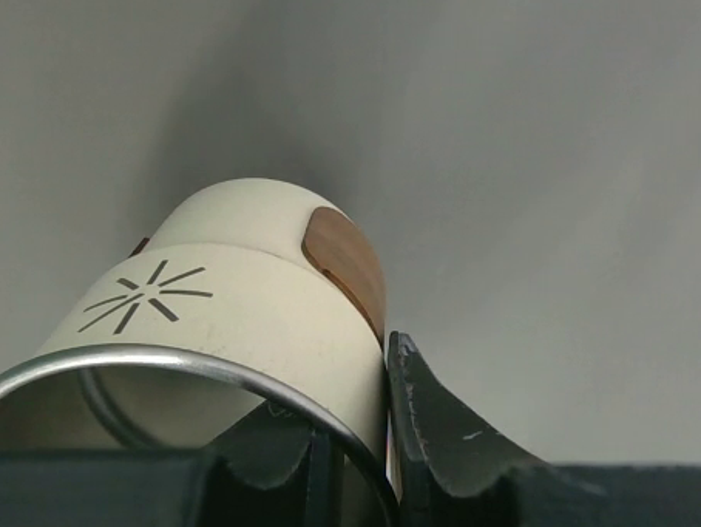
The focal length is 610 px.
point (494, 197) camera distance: 19.6 centimeters.
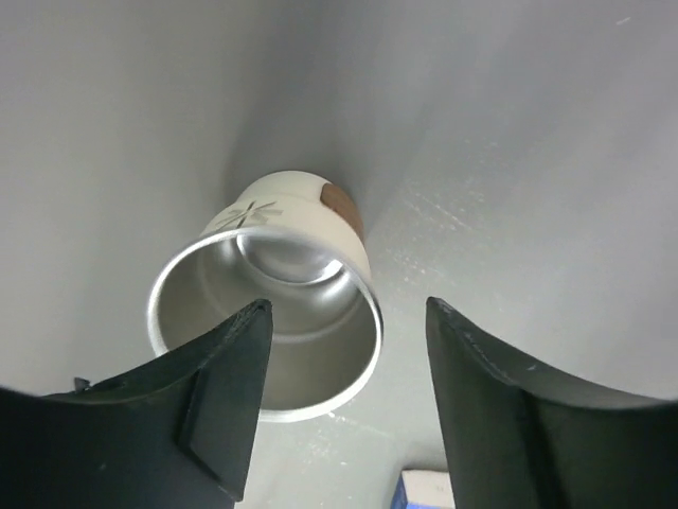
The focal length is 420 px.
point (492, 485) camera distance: 7.9 centimeters.
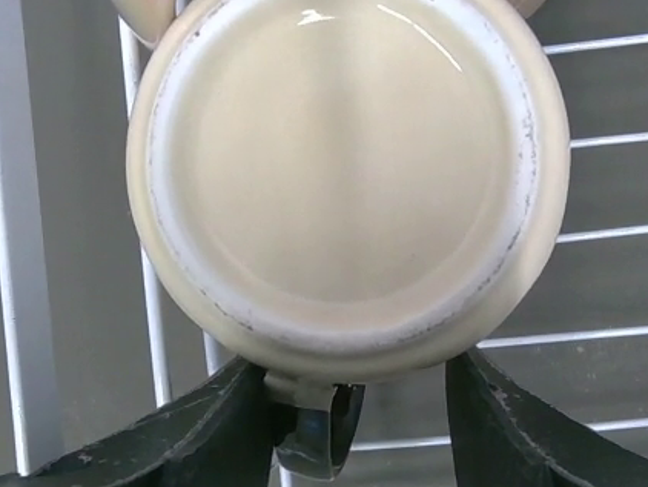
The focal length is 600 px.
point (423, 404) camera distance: 20.5 centimeters.
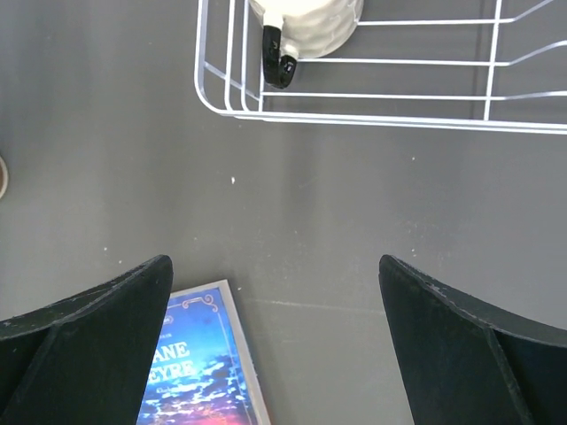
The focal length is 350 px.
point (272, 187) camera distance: 33.0 centimeters.
